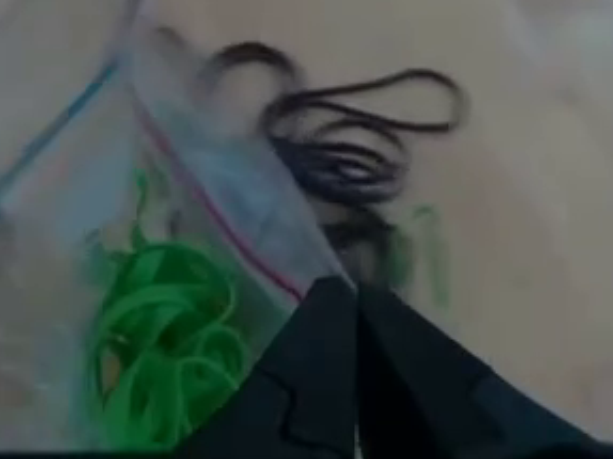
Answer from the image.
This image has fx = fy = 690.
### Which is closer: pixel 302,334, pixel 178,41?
pixel 302,334

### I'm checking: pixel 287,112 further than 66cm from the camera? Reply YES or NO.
NO

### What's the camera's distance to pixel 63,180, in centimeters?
approximately 25.3cm

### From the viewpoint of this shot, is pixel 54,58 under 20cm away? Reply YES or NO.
NO

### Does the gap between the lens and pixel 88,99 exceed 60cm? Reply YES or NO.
NO

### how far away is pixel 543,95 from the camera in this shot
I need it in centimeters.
approximately 28.3cm

